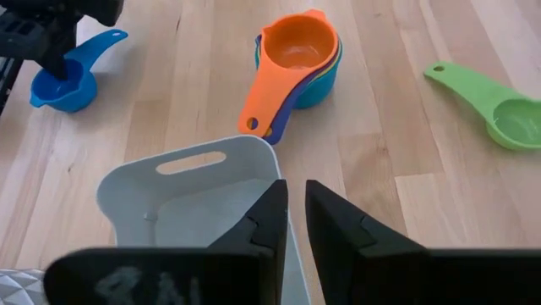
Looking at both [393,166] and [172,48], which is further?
[172,48]

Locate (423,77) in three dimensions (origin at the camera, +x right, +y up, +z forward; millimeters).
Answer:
(169, 82, 302)

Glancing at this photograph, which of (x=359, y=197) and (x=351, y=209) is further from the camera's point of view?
(x=359, y=197)

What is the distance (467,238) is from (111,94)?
0.41 metres

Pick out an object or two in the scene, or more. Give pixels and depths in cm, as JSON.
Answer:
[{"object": "light-gray basket", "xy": [144, 182], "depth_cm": 23.5}]

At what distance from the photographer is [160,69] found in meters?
0.35

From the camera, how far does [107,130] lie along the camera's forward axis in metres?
0.32

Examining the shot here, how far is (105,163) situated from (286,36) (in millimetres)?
240

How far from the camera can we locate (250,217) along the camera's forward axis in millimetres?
75

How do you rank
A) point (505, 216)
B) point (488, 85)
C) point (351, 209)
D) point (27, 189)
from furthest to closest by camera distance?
point (27, 189) > point (488, 85) > point (505, 216) > point (351, 209)

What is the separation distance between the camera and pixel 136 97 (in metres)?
0.34

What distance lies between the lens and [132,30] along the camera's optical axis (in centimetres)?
39.4

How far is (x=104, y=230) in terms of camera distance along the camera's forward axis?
272mm

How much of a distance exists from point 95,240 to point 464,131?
378 mm

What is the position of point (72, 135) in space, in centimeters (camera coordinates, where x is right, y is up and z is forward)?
(-23.7, 1.9, 32.7)

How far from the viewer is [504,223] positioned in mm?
231

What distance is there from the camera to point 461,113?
27.8 cm

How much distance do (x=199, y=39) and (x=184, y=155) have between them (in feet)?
0.72
